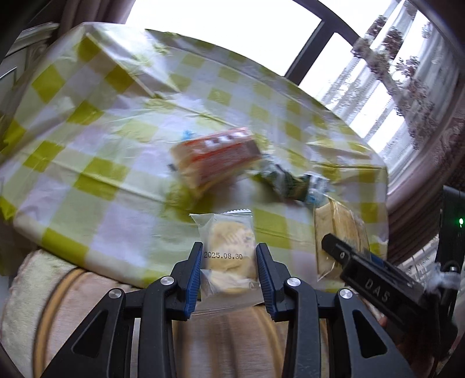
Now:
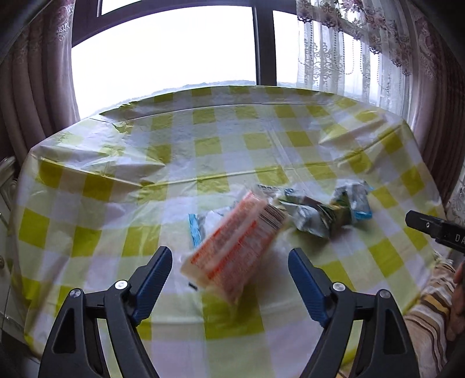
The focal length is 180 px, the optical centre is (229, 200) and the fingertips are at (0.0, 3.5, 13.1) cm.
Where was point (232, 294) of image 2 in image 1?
[203, 180]
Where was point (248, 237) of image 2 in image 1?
[233, 150]
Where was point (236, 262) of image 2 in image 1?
[217, 159]
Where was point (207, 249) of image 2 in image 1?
[199, 143]
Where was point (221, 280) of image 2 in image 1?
[201, 165]
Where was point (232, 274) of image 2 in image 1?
[211, 165]
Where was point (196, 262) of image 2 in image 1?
[188, 146]
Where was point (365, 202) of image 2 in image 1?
[322, 193]
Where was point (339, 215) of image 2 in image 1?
[298, 187]
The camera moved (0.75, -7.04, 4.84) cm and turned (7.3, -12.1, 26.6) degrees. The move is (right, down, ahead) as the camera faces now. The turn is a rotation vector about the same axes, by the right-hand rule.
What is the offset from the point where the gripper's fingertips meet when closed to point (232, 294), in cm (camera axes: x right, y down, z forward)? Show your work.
In image 1: (203, 180)
Lens distortion: too large to triangulate
Depth ≈ 13.7 cm
Right of the camera ≈ 0.2 cm
Down from the camera ≈ 7.9 cm
Offset = (right, down, depth) - fingertips = (0.2, 7.9, 13.7) - (0.0, 3.5, 13.1) = (0.2, 4.4, 0.6) cm
Between the fingers? no
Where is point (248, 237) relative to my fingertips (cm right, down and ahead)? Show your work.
In image 1: (233, 150)
Lens distortion: small
Corrected for the turn = (233, 150) rotated by (-7.3, 12.1, -26.6) degrees = (252, 168)
Shift in y = 168 - 237 = -69 px
Pixels from centre = 168 - 200 = -32 px
Depth = (focal length × move down - pixels from centre × move ahead) / shift = (180 × (-7.04) - (-32) × 4.84) / (-69) = (-1267.2 - (-154.88)) / (-69) = -1112.32 / (-69) = 16.1 cm
Right of the camera = (x - centre x) × depth / focal length = (248 - 229) × 16.1 / 180 = 1.7 cm
Down from the camera = (y - centre y) × depth / focal length = (237 - 200) × 16.1 / 180 = 3.3 cm
Offset = (right, down, depth) - fingertips = (1.7, 3.3, 16.1) - (0.0, 3.5, 13.1) = (1.7, -0.2, 3.0) cm
Between the fingers? no
